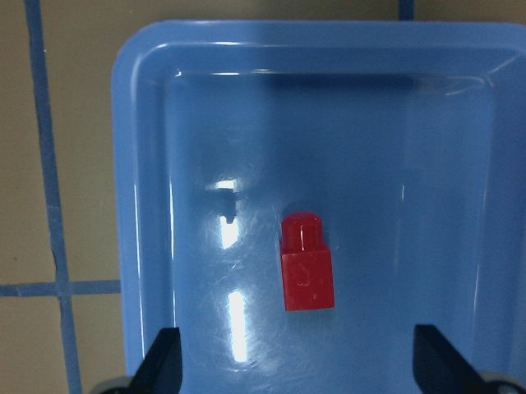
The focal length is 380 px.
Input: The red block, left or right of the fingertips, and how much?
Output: Right: 12 mm.
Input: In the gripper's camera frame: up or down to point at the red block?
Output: Up.
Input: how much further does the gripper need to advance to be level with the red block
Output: 76 mm.
